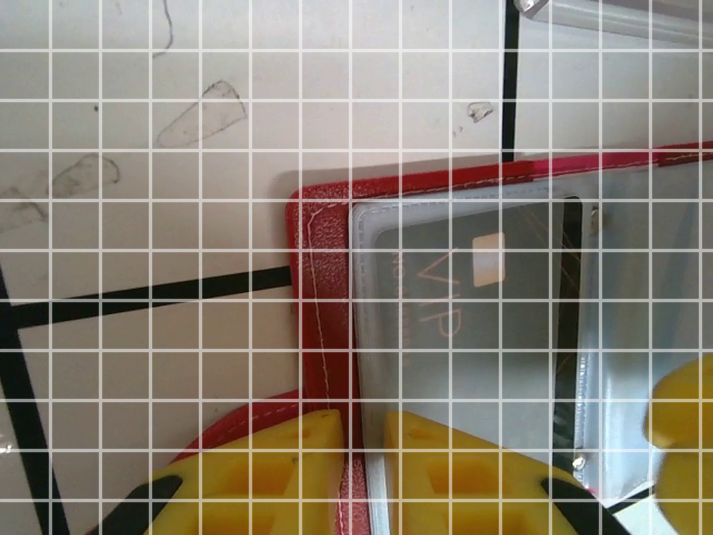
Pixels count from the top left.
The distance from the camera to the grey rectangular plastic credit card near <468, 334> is 9.8 centimeters.
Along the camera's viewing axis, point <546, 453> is 11.7 centimeters out.
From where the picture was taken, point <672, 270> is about 12.5 centimeters away.
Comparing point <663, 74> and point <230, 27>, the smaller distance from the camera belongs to point <230, 27>.
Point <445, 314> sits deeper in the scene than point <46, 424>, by 2.0 centimeters.
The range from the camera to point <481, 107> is 9.5 centimeters.
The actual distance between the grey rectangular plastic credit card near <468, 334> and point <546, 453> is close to 4.7 centimeters.
